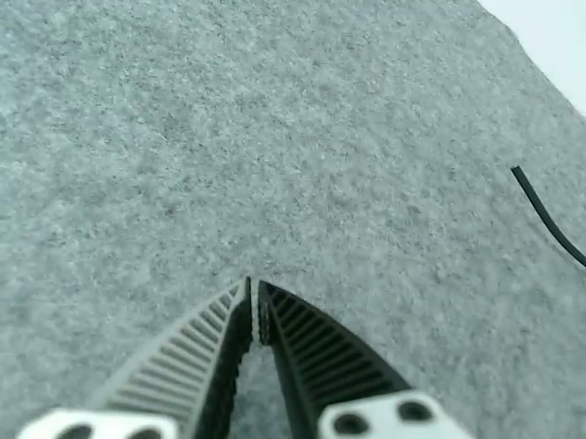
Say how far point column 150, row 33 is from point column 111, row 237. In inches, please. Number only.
3.0
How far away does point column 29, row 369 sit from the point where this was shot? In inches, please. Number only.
5.0
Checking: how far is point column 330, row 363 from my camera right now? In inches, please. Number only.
4.0
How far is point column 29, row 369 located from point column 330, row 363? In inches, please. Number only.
3.7
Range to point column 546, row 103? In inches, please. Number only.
9.3
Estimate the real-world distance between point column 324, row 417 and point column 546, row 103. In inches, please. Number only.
9.1
